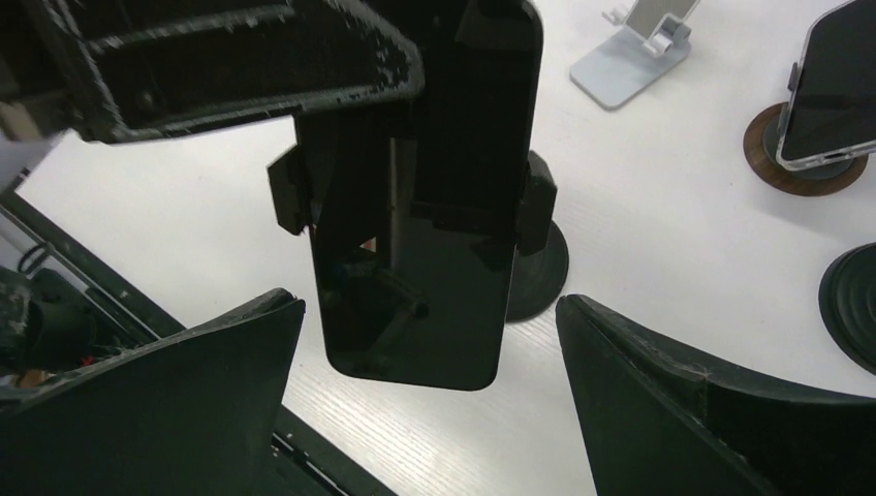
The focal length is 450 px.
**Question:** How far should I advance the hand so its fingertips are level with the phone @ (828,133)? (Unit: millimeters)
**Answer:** 180 millimeters

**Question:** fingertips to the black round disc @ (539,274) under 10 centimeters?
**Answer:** no

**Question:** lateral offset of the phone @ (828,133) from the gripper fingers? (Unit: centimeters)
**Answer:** 28.1 centimeters right

